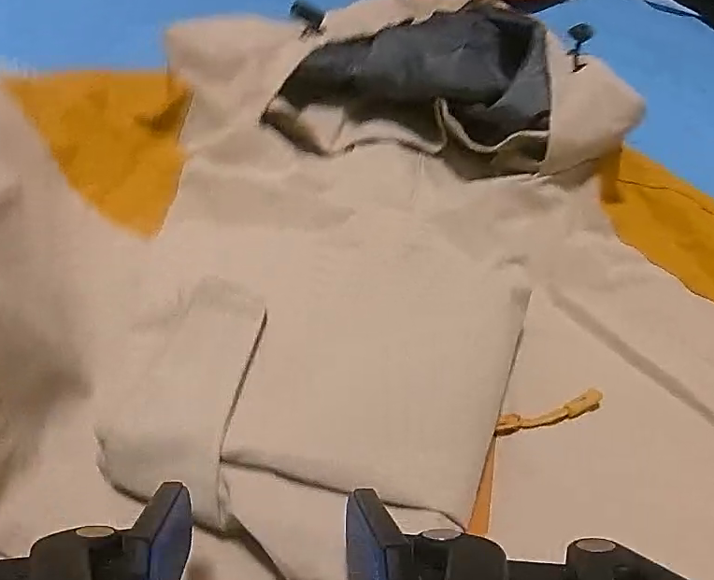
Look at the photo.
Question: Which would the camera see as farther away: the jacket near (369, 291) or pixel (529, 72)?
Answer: pixel (529, 72)

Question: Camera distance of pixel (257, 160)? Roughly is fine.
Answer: approximately 33cm

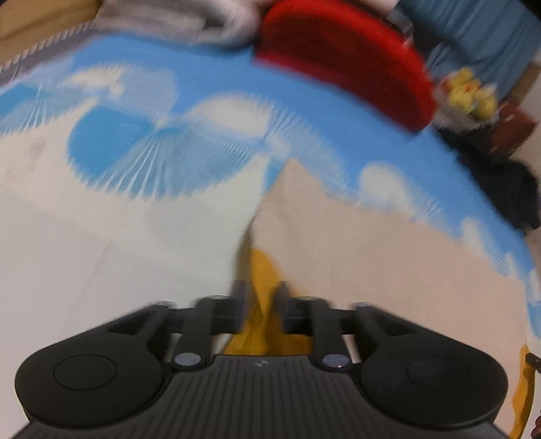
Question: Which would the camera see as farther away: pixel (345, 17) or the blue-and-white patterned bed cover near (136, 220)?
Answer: pixel (345, 17)

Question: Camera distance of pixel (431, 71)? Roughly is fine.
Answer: approximately 128cm

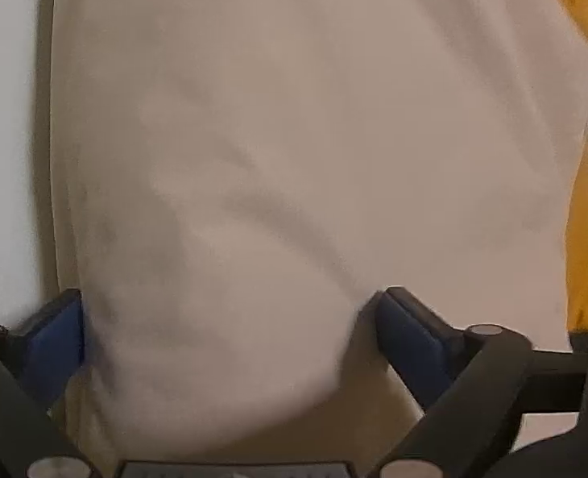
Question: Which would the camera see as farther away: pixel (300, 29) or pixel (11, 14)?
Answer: pixel (11, 14)

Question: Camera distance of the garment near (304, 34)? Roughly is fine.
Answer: approximately 15cm

